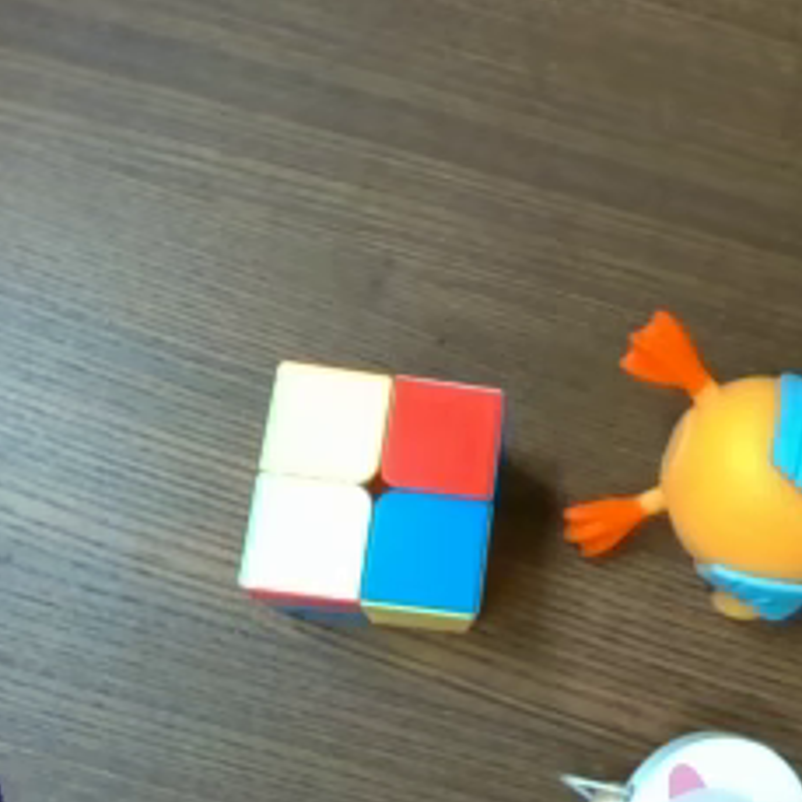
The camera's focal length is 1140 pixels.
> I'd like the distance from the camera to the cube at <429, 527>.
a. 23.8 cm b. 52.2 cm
a.
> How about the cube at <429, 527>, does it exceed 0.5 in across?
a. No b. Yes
b.
